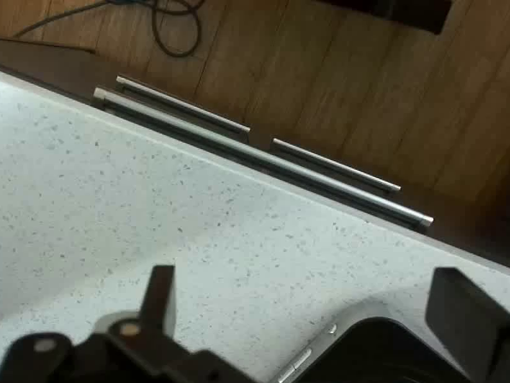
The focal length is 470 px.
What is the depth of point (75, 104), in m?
0.356
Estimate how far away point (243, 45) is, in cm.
118.4
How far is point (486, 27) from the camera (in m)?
1.154
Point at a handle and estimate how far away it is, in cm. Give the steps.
Location: (106, 97)
Opposite edges: (94, 92), (430, 224)
Size in pixels = sqrt((430 - 94)^2 + (224 - 92)^2) = 361 px
Physical size ≈ 32.4 cm
Distance = focal length * physical size / size in pixels = 470 * 32.4 / 361 = 42.2 cm
